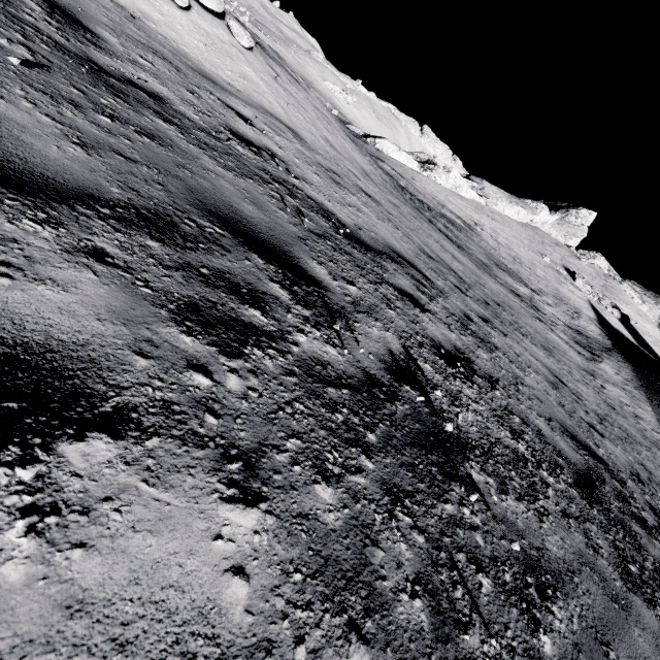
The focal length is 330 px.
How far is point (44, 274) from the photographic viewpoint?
121 cm

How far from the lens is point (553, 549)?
7.06ft

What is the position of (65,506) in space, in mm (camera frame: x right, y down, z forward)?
(-639, 427, 797)

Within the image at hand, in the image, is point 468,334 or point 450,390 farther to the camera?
point 468,334

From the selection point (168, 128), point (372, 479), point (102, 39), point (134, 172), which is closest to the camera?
point (372, 479)

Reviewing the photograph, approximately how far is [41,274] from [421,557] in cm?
183

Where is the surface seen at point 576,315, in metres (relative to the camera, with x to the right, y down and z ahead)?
(18.78, -1.14, 25.09)

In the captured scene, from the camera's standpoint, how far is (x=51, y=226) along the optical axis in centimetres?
140

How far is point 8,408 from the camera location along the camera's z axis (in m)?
0.87

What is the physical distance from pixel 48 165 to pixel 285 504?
6.57 ft

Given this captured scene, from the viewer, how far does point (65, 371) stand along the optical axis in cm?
102

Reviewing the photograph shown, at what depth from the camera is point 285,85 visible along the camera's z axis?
953 centimetres

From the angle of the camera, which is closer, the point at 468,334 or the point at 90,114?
the point at 90,114

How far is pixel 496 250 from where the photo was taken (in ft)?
80.1

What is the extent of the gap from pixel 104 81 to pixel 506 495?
489 cm

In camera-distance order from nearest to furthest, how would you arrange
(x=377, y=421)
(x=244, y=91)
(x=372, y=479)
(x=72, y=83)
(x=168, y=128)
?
1. (x=372, y=479)
2. (x=377, y=421)
3. (x=72, y=83)
4. (x=168, y=128)
5. (x=244, y=91)

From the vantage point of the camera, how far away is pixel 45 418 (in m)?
0.90

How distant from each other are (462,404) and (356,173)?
7.98 m

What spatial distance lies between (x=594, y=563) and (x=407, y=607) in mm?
2202

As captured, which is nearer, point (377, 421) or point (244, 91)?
point (377, 421)

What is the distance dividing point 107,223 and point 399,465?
1929mm

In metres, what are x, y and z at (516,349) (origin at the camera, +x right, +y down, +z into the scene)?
(4.19, 0.43, 7.43)

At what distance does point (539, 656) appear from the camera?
137cm
